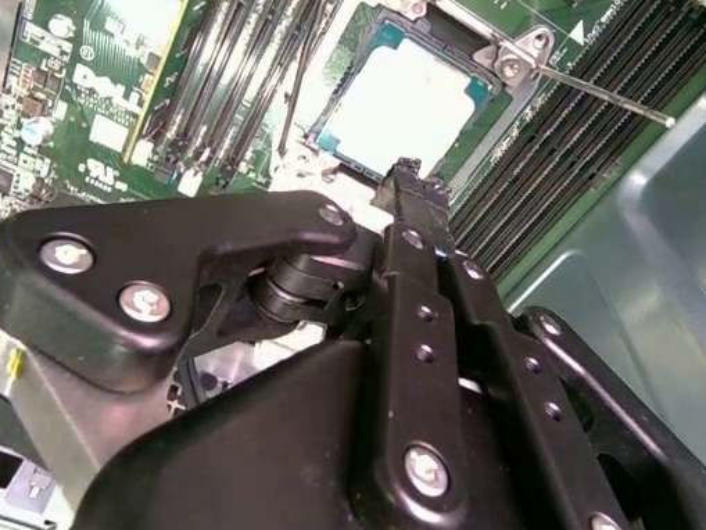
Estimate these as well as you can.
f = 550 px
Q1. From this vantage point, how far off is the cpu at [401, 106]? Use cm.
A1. 19.6 centimeters

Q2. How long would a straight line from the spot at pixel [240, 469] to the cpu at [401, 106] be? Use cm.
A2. 16.0 centimeters

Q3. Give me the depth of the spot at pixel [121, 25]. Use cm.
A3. 19.3 centimeters

